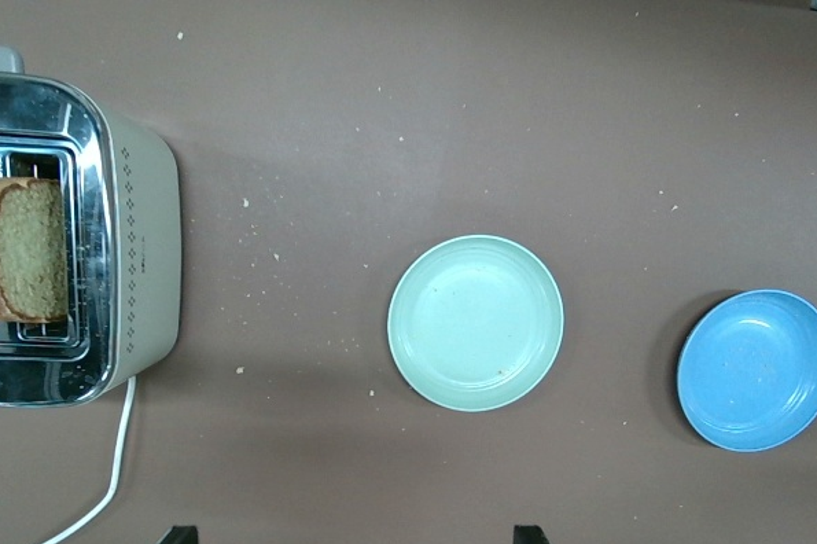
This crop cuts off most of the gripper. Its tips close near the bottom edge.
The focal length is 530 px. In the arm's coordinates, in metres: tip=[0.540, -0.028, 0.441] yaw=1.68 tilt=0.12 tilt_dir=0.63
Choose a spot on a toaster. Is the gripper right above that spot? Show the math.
Toaster: at (17, 124)
Spot straight below the gripper: (358, 316)
Offset right in the image ≈ -0.238 m
Offset up in the image ≈ 0.175 m
Image right, in the arm's axes = (cos(yaw), sin(yaw)) = (cos(1.68), sin(1.68)) = (-0.109, 0.994)
Image up, in the arm's axes = (-sin(yaw), cos(yaw)) = (-0.994, -0.109)
Move = offset right × image right + offset up × image up = -0.238 × (-0.109, 0.994) + 0.175 × (-0.994, -0.109) = (-0.148, -0.256) m
Target = tip + move = (0.540, -0.028) + (-0.148, -0.256) = (0.392, -0.284) m
Length of the move = √((-0.148)² + (-0.256)²) = 0.296 m
Lined up (within 0.02 m)? 0.296 ≥ 0.02, so no
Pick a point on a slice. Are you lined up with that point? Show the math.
Slice: at (17, 239)
Spot straight below the gripper: (358, 316)
Offset right in the image ≈ -0.235 m
Offset up in the image ≈ 0.094 m
Image right, in the arm's axes = (cos(yaw), sin(yaw)) = (cos(1.68), sin(1.68)) = (-0.109, 0.994)
Image up, in the arm's axes = (-sin(yaw), cos(yaw)) = (-0.994, -0.109)
Move = offset right × image right + offset up × image up = -0.235 × (-0.109, 0.994) + 0.094 × (-0.994, -0.109) = (-0.068, -0.244) m
Target = tip + move = (0.540, -0.028) + (-0.068, -0.244) = (0.472, -0.272) m
Length of the move = √((-0.068)² + (-0.244)²) = 0.253 m
Lined up (within 0.02 m)? 0.253 ≥ 0.02, so no
